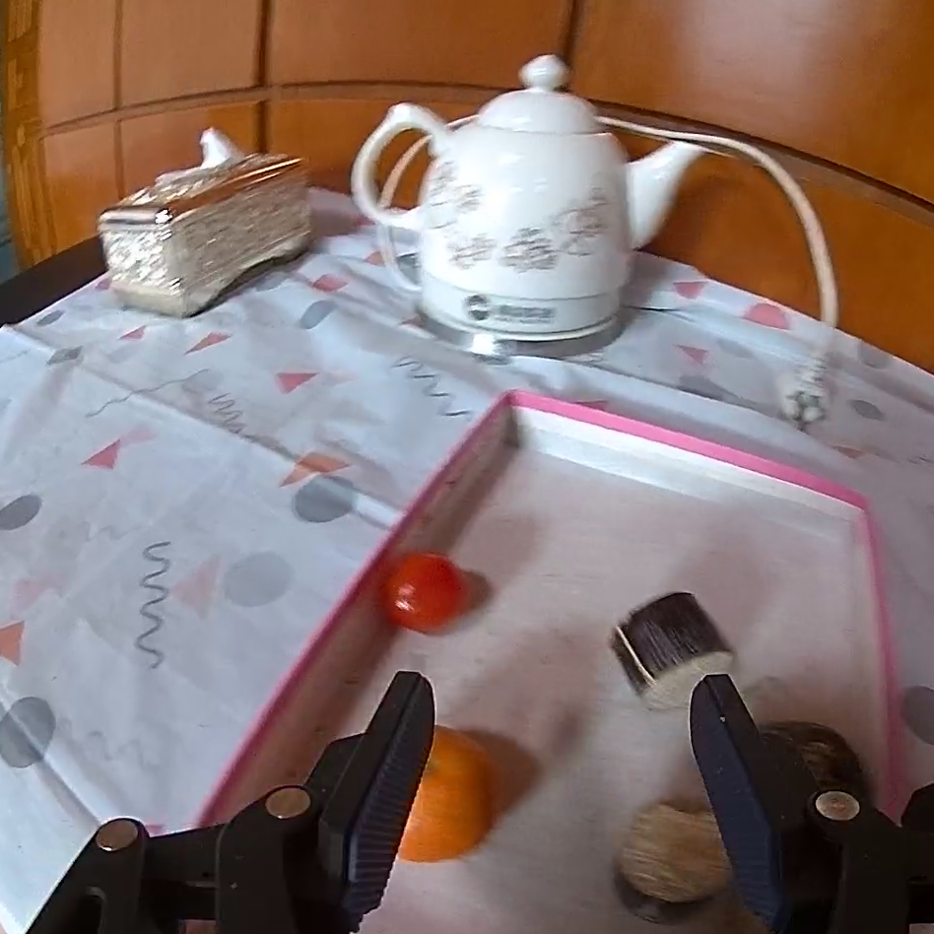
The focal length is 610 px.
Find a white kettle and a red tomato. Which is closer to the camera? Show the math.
White kettle: at (534, 209), depth: about 32.3 cm
Red tomato: at (425, 587), depth: about 20.7 cm
Comparison: 20.7 < 32.3
Closer to the camera: red tomato
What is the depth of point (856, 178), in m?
0.38
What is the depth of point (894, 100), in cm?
31.8
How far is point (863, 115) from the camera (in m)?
0.34
